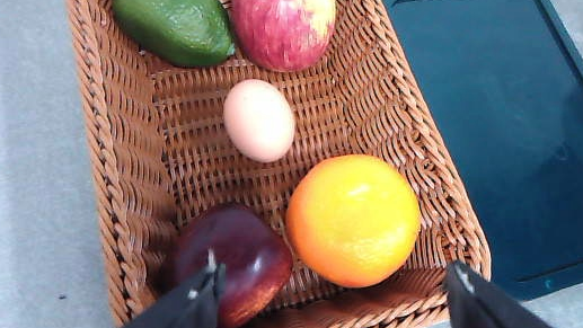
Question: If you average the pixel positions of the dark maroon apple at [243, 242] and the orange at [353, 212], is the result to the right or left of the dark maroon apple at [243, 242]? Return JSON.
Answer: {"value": "right"}

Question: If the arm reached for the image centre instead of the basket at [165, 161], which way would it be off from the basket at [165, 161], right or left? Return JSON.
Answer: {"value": "right"}

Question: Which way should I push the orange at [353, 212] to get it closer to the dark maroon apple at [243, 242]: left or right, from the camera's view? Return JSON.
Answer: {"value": "left"}

